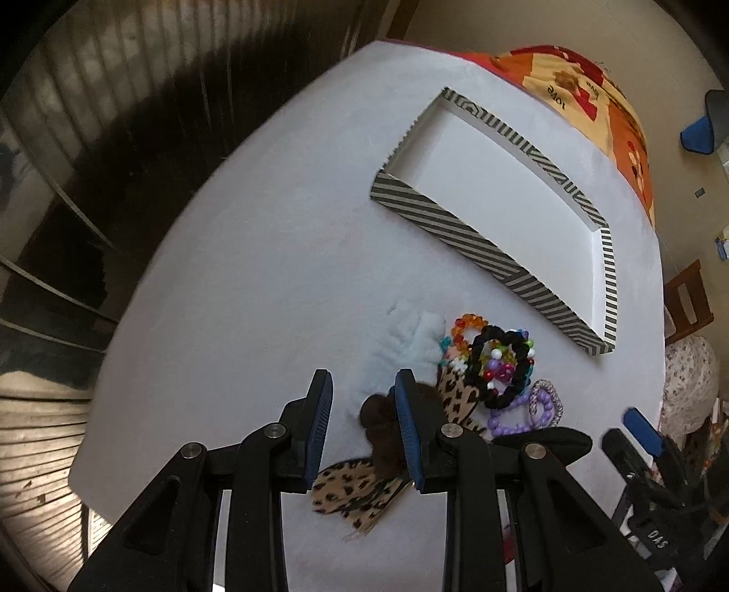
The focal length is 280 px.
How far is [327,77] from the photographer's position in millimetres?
262

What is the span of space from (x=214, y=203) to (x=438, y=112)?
0.296 metres

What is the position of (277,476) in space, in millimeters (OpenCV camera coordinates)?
(-24, 46, 63)

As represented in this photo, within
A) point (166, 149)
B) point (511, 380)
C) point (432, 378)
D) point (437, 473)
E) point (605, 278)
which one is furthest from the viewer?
point (605, 278)

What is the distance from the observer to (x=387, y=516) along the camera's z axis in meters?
0.164

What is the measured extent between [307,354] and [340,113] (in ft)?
0.819

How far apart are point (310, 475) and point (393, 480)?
4.50 inches

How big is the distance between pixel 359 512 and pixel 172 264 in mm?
216

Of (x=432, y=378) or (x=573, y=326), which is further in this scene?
(x=573, y=326)

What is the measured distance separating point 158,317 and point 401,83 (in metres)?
0.395

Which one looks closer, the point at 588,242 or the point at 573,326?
the point at 573,326

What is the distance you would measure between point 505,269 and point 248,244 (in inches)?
8.41

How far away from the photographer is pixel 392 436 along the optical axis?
0.135m

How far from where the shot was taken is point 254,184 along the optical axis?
0.669 ft

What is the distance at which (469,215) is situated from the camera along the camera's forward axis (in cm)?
25.6

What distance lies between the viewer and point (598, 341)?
23.0 cm

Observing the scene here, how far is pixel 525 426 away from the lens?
0.698ft

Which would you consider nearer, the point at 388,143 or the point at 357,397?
the point at 357,397

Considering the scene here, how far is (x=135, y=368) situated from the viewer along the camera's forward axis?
0.474 feet

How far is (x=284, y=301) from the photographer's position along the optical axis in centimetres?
18.8

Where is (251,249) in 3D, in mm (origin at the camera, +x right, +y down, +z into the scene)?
(-83, -41, 191)

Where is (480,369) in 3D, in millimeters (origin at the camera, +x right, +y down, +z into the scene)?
(87, 48, 196)

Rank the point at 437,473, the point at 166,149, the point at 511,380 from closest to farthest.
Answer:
the point at 437,473 → the point at 511,380 → the point at 166,149
